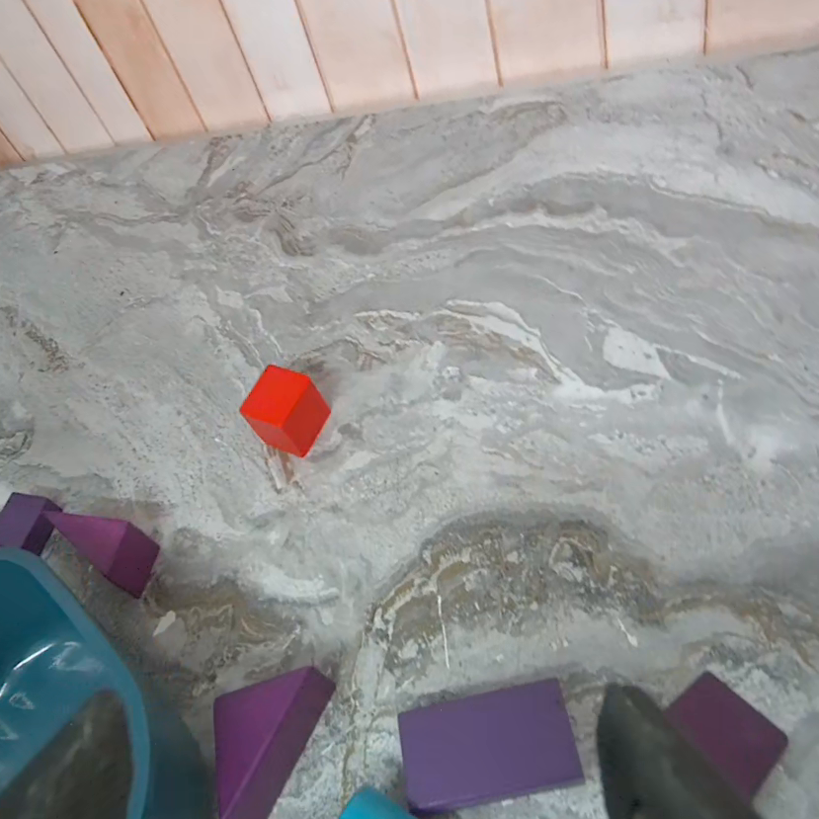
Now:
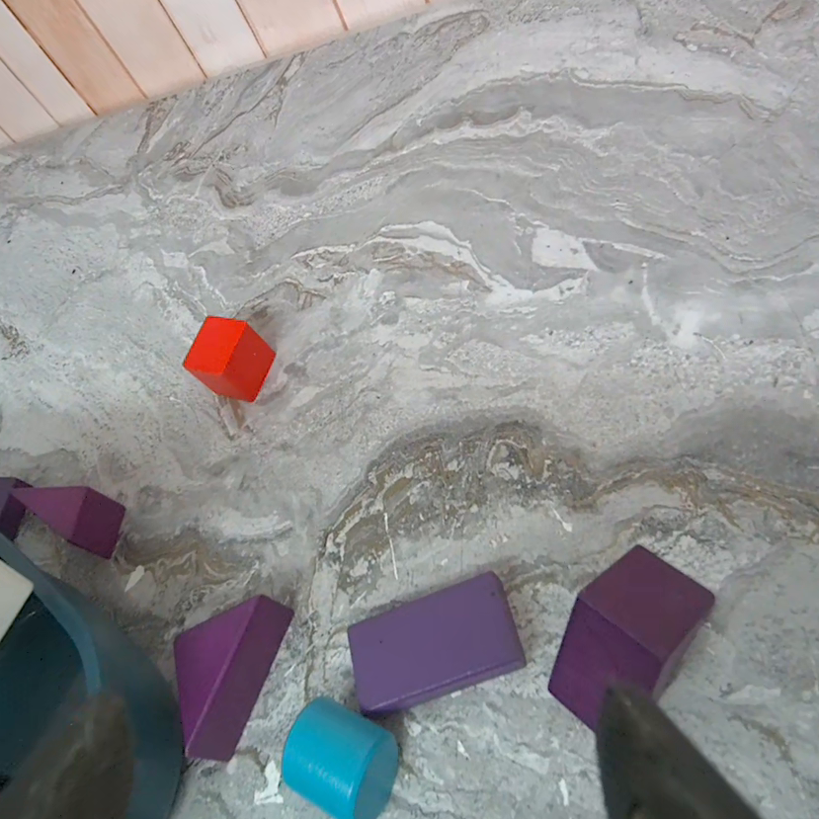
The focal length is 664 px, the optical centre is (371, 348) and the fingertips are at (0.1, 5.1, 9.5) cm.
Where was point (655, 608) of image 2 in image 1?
[724, 742]
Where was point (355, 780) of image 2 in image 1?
out of view
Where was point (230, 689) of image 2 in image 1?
[269, 762]
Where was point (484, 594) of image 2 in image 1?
[547, 701]
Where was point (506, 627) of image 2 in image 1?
[565, 739]
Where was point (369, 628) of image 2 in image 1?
[420, 718]
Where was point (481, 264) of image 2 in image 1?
[550, 354]
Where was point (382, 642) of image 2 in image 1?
[434, 735]
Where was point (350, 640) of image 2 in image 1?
[398, 728]
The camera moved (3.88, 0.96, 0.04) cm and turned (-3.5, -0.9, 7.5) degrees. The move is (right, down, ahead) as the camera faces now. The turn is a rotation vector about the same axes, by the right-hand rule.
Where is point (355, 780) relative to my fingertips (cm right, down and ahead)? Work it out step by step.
Match in image 1: out of view, so can't triangulate
Depth by eye ~ 21.4 cm
Right of the camera ~ -0.5 cm
Down from the camera ~ 13.0 cm
Offset = (right, down, depth) - fingertips = (-0.5, 13.0, 21.4) - (0.1, 5.1, 9.5) = (-0.6, 7.9, 11.9) cm
Between the fingers? no
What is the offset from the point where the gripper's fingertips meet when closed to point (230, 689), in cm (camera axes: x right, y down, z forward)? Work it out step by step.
Match in image 1: (269, 762)
Lens distortion: small
Without the rotation = (269, 762) rotated by (3.5, 0.9, -7.5) degrees = (333, 716)
Disparity in x = 333 - 230 = 103 px
Pixels from centre = 333 - 371 = -38 px
Depth = (focal length * move right - pixels from centre * move ahead) / disparity = (664 * 3.88 - (-38) * 0.04) / 103 = (2576.32 - (-1.52)) / 103 = 2577.84 / 103 = 25.0 cm
Right of the camera ~ -5.3 cm
Down from the camera ~ 12.0 cm
Offset = (right, down, depth) - fingertips = (-5.3, 12.0, 25.0) - (0.1, 5.1, 9.5) = (-5.4, 6.9, 15.5) cm
Between the fingers? no
